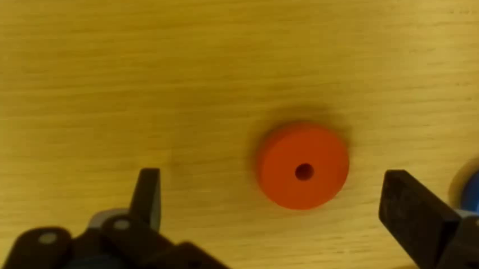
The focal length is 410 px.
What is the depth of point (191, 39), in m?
0.155
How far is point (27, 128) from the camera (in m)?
0.164
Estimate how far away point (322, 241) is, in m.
0.188
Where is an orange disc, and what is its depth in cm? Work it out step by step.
Position in the image: (301, 168)
Opposite edges: (257, 166), (348, 166)
Size in the image = 348 - 257 = 91 px
Real size ≈ 3.7 cm
Depth = focal length × real size / size in the image = 410 × 3.7 / 91 = 16.7 cm
